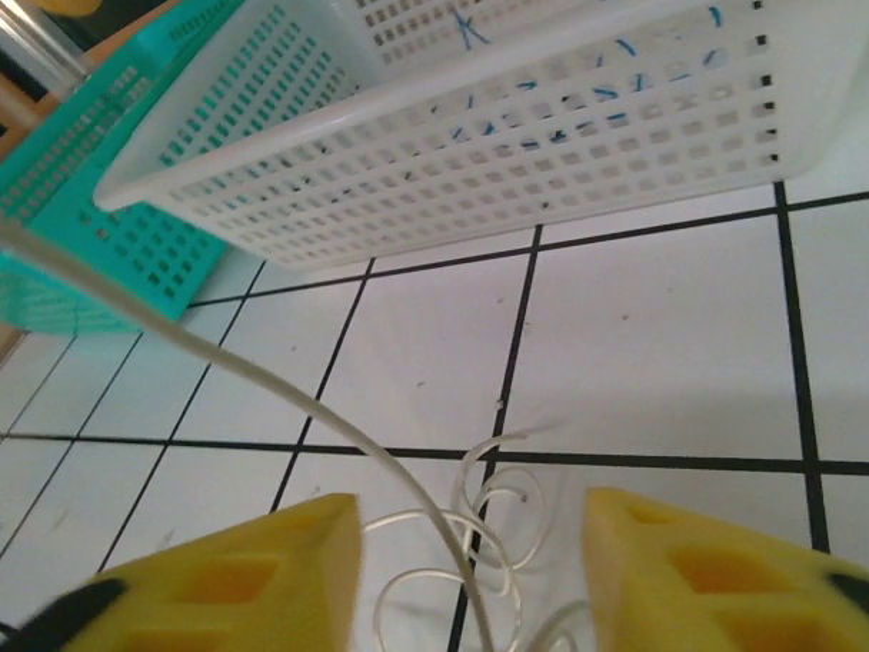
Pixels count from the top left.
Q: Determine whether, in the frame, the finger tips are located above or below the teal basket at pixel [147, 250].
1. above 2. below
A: 2
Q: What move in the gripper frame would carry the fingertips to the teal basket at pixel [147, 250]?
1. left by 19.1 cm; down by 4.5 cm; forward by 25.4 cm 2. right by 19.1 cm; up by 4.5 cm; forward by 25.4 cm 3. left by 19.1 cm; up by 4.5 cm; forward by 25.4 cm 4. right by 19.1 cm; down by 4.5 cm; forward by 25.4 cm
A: 1
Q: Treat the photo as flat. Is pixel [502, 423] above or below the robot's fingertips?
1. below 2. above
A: 2
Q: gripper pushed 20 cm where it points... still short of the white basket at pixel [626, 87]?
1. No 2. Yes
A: 1
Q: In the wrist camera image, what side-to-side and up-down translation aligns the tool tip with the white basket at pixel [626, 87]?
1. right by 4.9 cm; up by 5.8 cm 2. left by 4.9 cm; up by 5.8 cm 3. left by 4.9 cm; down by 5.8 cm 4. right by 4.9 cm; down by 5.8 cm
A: 1
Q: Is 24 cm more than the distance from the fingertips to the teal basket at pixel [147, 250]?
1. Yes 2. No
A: 2
